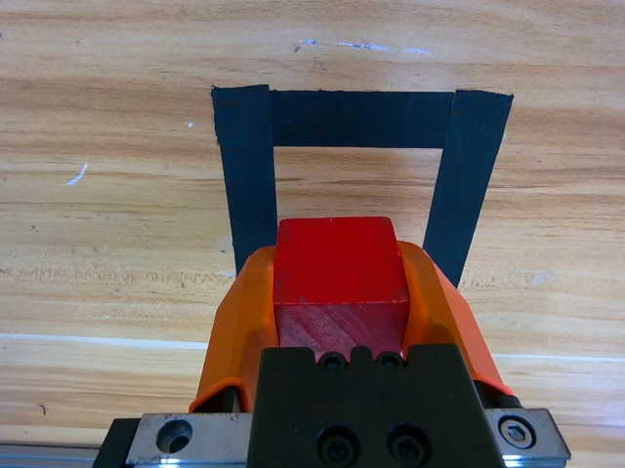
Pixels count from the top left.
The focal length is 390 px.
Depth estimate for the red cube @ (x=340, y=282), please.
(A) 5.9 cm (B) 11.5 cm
(B) 11.5 cm
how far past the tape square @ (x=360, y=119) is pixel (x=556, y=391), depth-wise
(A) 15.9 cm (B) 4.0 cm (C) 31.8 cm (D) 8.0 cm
(D) 8.0 cm
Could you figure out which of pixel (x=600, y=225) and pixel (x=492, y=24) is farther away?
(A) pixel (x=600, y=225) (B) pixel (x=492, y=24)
(A) pixel (x=600, y=225)
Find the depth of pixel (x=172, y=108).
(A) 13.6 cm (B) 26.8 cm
(A) 13.6 cm
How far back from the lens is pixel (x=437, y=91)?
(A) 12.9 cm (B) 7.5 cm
(A) 12.9 cm
